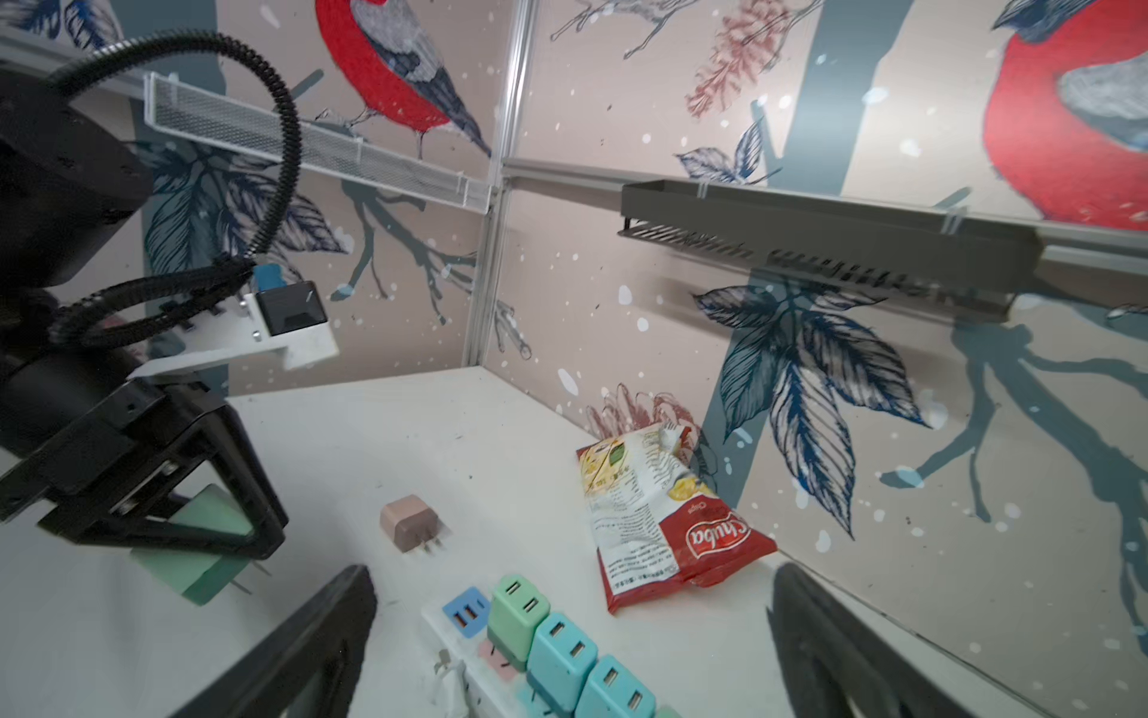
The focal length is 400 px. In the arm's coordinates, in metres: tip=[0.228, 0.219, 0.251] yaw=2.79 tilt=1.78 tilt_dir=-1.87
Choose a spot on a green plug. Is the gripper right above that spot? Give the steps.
Green plug: pixel (520, 607)
Where the gripper would land: below the picture
Error right in the picture ~ 0.005 m
Error up in the picture ~ 0.154 m
Picture right, in the arm's axes = (cos(yaw), sin(yaw)) = (cos(2.79), sin(2.79)) = (-0.939, 0.344)
Picture up, in the arm's axes = (-sin(yaw), cos(yaw)) = (-0.344, -0.939)
Move = error right * picture right + error up * picture up = 0.005 * (-0.939, 0.344) + 0.154 * (-0.344, -0.939) = (-0.058, -0.143) m
New position = tip + move = (0.228, 0.219) + (-0.058, -0.143) = (0.170, 0.076) m
Length of the move = sqrt((-0.058)**2 + (-0.143)**2) = 0.154 m
Lined up (within 0.02 m)? 0.154 >= 0.02, so no
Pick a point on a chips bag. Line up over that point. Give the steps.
Chips bag: pixel (671, 539)
Where the gripper would land: below the picture
Error right in the picture ~ 0.157 m
Error up in the picture ~ 0.287 m
Picture right, in the arm's axes = (cos(yaw), sin(yaw)) = (cos(2.79), sin(2.79)) = (-0.939, 0.344)
Picture up, in the arm's axes = (-sin(yaw), cos(yaw)) = (-0.344, -0.939)
Move = error right * picture right + error up * picture up = 0.157 * (-0.939, 0.344) + 0.287 * (-0.344, -0.939) = (-0.246, -0.215) m
New position = tip + move = (0.228, 0.219) + (-0.246, -0.215) = (-0.018, 0.004) m
Length of the move = sqrt((-0.246)**2 + (-0.215)**2) = 0.327 m
Lined up to begin with (within 0.02 m)? 0.327 >= 0.02, so no
